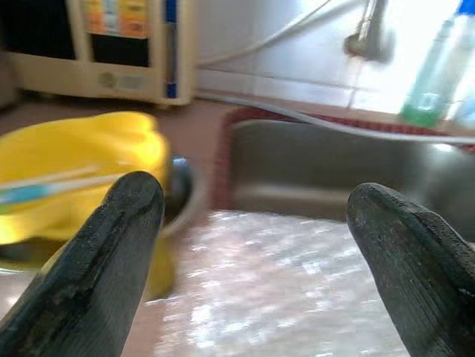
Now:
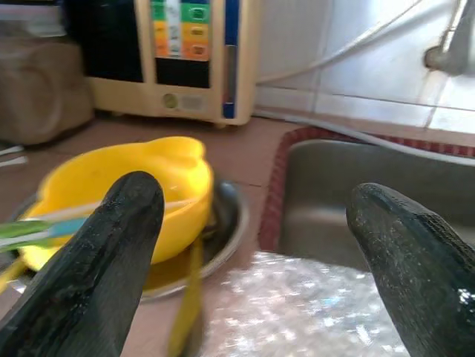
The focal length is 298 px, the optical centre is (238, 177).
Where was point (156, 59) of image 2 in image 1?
[90, 35]
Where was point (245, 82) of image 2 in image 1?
[186, 62]
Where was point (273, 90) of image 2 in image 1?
[212, 73]
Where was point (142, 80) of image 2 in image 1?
[75, 58]
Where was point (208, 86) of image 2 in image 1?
[149, 65]
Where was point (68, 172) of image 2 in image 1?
[6, 148]
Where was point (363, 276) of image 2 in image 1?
[307, 221]
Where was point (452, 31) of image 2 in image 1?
[368, 21]
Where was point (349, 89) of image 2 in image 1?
[283, 72]
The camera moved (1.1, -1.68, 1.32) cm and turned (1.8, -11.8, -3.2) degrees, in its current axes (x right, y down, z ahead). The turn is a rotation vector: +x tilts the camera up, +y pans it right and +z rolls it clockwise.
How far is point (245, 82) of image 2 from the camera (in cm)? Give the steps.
In image 1: (186, 62)
Lens distortion: small
Corrected for the turn = (186, 62) rotated by (-1.8, 11.8, 3.2) degrees = (254, 73)
Disparity in x = 254 - 245 = 9 px, too small to triangulate
Depth ≈ 36.9 cm
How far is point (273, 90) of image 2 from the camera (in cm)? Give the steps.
In image 1: (212, 73)
Lens distortion: small
Corrected for the turn = (212, 73) rotated by (-1.8, 11.8, 3.2) degrees = (279, 83)
Disparity in y = 83 - 90 = -7 px, too small to triangulate
Depth ≈ 51.3 cm
